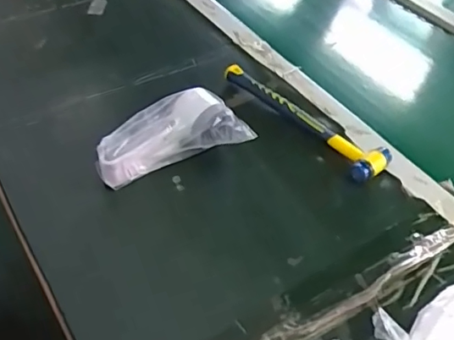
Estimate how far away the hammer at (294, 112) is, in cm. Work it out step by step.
Edge pixels: (224, 75), (387, 166)
True size parallel to the image plane ≈ 23.9 cm
Size in the image = sqrt((387 - 224)^2 + (166 - 75)^2) = 187 px
Focal length ≈ 520 px
Distance from the camera = focal length * true size / size in the image = 520 * 23.9 / 187 = 66.5 cm
